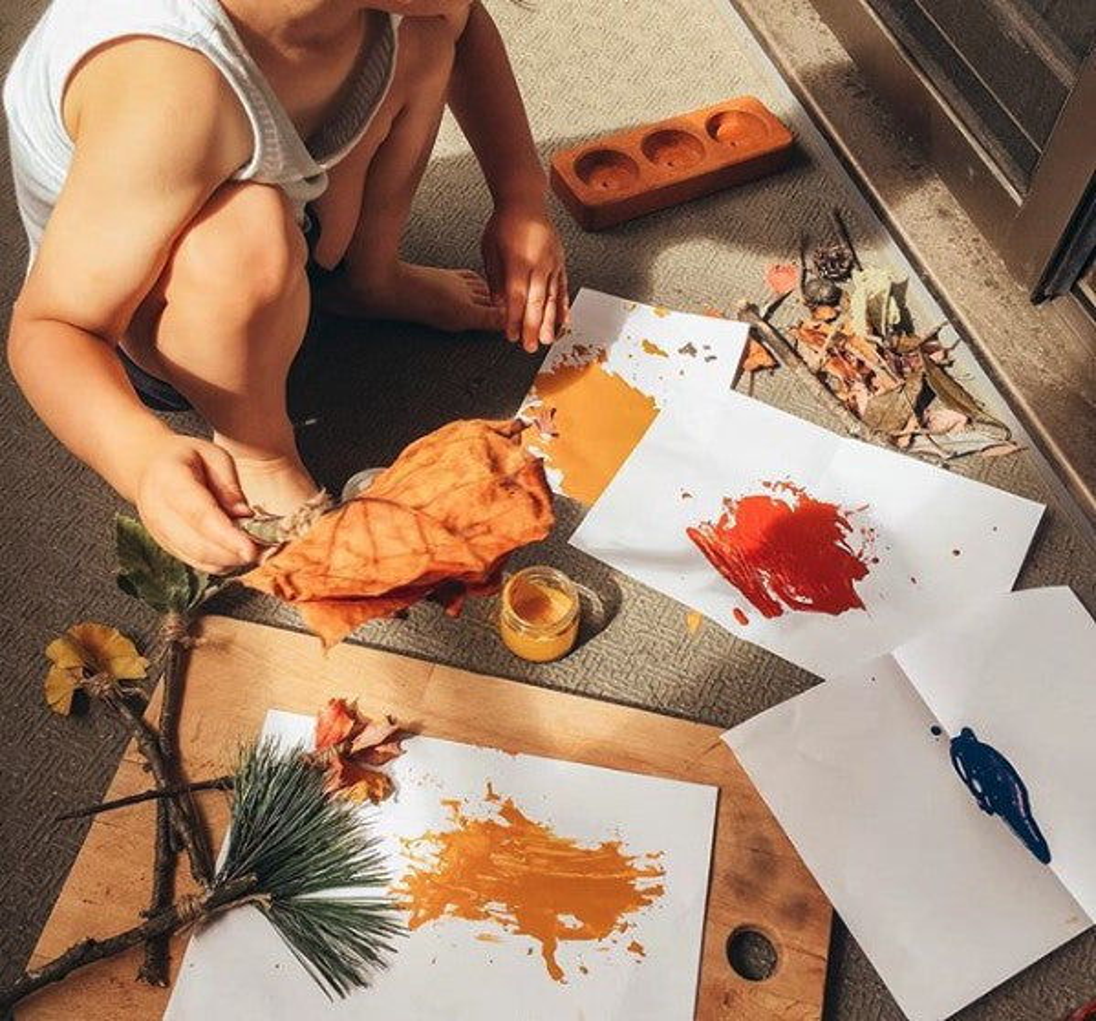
(1) From where the camera stands, is the terracotta paint palette at column 670, row 161 or the spot at pixel column 321, row 774 closer? Answer in a sentence.
Solution: Pretty sure it's the spot at pixel column 321, row 774.
(2) From where the camera stands, is the spot at pixel column 491, row 795 or the spot at pixel column 555, row 335 closer? Answer in a sentence.
Solution: Pretty sure it's the spot at pixel column 491, row 795.
(3) From where the camera stands, is the spot at pixel column 119, row 8 or the paint-stained paper at column 802, row 531 closer? Answer in a sentence.
Solution: Pretty sure it's the spot at pixel column 119, row 8.
(4) Please report the distance between the lens and the stick at column 163, row 807. Answer in a sentence.
Solution: The stick at column 163, row 807 sits about 94.5 cm away.
(5) For the log: distance between the stick at column 163, row 807 and the paint-stained paper at column 802, row 531? Answer in a sentence.
Solution: It comes to 39.6 cm.
